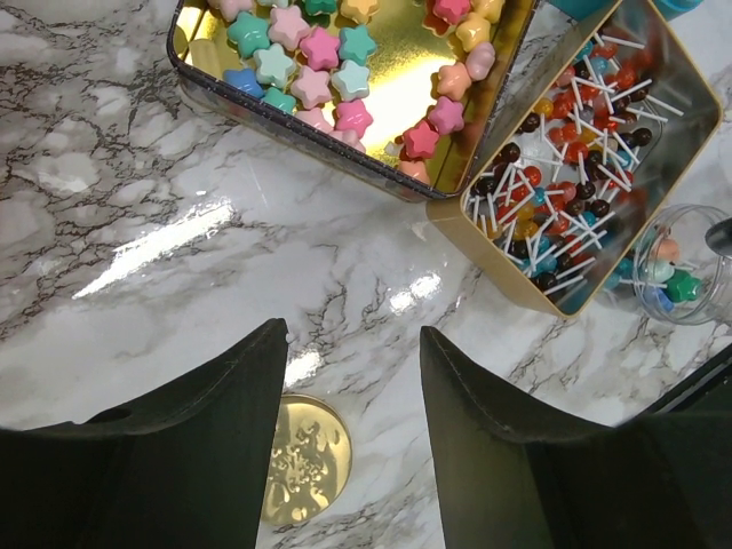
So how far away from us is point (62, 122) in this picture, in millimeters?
243 millimeters
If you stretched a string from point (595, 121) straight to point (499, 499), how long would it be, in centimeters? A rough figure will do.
34 centimeters
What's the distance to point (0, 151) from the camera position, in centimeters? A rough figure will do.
24 centimeters
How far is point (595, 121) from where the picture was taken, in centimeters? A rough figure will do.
33 centimeters
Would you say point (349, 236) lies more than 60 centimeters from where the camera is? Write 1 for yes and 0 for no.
0
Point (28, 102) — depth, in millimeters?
238 millimeters
